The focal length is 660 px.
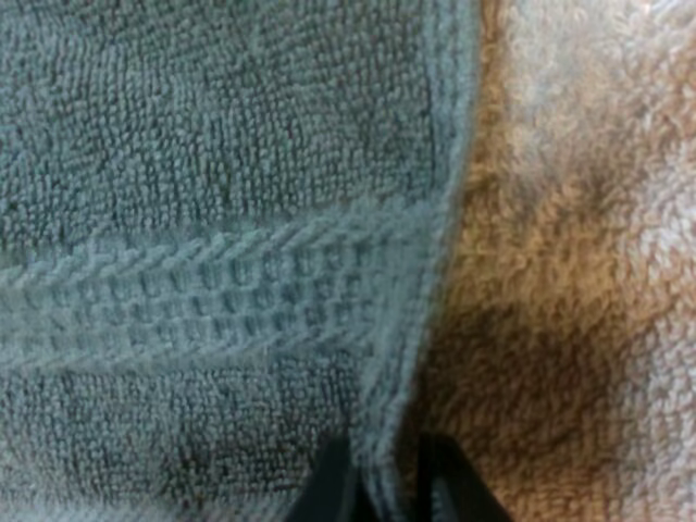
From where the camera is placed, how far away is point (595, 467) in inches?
4.54

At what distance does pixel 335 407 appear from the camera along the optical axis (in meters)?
0.125

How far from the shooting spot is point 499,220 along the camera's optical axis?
0.373ft

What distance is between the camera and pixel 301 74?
12.1 cm

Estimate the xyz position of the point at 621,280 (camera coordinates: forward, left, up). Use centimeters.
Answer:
(11.2, -4.4, -0.1)

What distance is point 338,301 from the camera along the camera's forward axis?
121 mm

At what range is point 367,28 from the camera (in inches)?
4.55

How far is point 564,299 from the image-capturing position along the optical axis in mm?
112

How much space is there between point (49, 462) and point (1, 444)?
1.1 cm

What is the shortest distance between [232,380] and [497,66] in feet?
0.247

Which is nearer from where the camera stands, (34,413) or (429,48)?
(429,48)

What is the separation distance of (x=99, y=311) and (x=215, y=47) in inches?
2.23

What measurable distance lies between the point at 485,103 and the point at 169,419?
0.086 metres

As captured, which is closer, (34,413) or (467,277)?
(467,277)

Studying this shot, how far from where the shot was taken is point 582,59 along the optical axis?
4.38 inches

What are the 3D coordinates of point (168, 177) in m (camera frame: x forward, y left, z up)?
(0.128, 0.036, 0.018)

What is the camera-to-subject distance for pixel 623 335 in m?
0.112

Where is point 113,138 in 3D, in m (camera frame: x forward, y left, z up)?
(0.130, 0.047, 0.026)

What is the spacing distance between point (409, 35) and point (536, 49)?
0.022 metres
